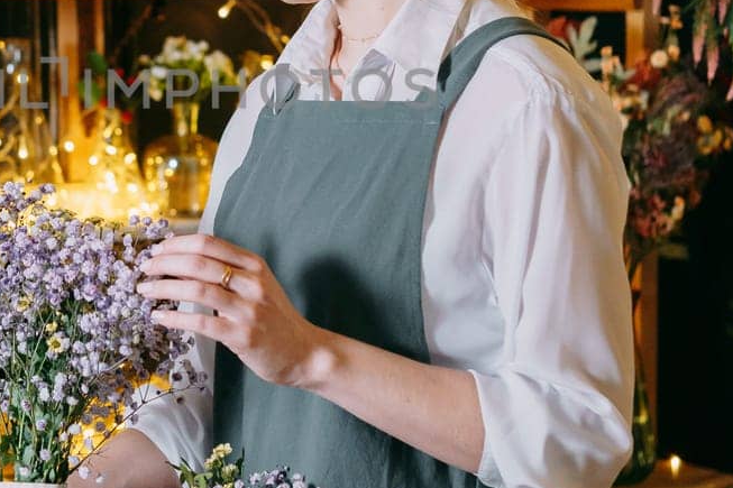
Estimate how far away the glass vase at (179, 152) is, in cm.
268.2
